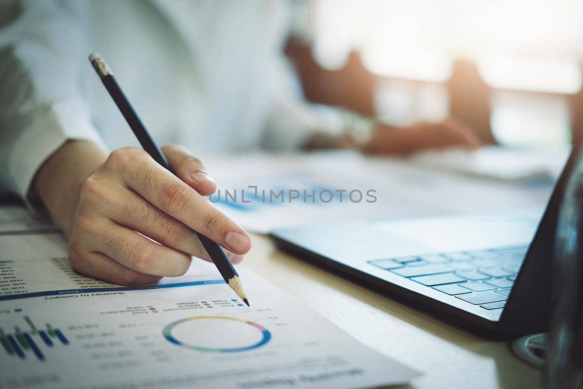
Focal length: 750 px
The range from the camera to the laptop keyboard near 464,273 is 49.5cm.
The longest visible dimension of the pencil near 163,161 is 19.0cm.
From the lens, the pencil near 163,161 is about 48.0cm away.
